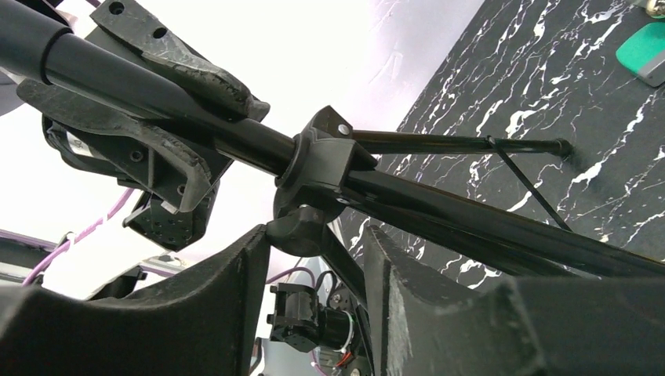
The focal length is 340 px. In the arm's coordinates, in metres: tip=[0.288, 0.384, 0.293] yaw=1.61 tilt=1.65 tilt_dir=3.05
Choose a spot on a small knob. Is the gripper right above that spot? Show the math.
Small knob: pixel (298, 227)
Going straight down, the gripper lands at: (315, 231)
Gap right in the image ~ 0.015 m (as if seen from straight overhead; perspective puts the point's pixel left of the landing spot)
Gap up in the image ~ -0.018 m
Image right, in the arm's axes = (cos(yaw), sin(yaw)) = (cos(1.61), sin(1.61)) = (-0.039, 0.999)
Image up, in the arm's axes = (-sin(yaw), cos(yaw)) = (-0.999, -0.039)
Move = gap right * image right + gap up * image up = 0.015 * (-0.039, 0.999) + (-0.018) * (-0.999, -0.039) = (0.017, 0.016) m
Target = tip + move = (0.288, 0.384) + (0.017, 0.016) = (0.305, 0.400) m
Distance to move = sqrt(0.017**2 + 0.016**2) = 0.023 m
Lined up (within 0.02 m)? 0.023 >= 0.02, so no
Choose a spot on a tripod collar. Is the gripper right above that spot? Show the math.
Tripod collar: pixel (321, 160)
Going straight down, the gripper lands at: (315, 231)
Gap right in the image ~ 0.033 m
Gap up in the image ~ 0.002 m
Image right, in the arm's axes = (cos(yaw), sin(yaw)) = (cos(1.61), sin(1.61)) = (-0.039, 0.999)
Image up, in the arm's axes = (-sin(yaw), cos(yaw)) = (-0.999, -0.039)
Move = gap right * image right + gap up * image up = 0.033 * (-0.039, 0.999) + 0.002 * (-0.999, -0.039) = (-0.003, 0.033) m
Target = tip + move = (0.288, 0.384) + (-0.003, 0.033) = (0.285, 0.417) m
Distance to move = sqrt((-0.003)**2 + 0.033**2) = 0.033 m
Lined up (within 0.02 m)? 0.033 >= 0.02, so no
